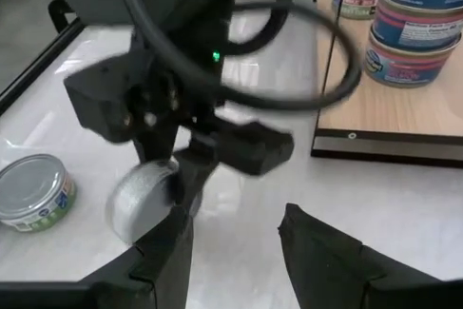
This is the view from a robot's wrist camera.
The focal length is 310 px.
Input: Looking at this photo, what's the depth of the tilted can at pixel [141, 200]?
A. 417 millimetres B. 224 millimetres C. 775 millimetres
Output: B
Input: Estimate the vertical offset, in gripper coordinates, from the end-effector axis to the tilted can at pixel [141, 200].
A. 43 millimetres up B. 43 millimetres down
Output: B
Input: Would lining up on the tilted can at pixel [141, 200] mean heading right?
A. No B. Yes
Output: A
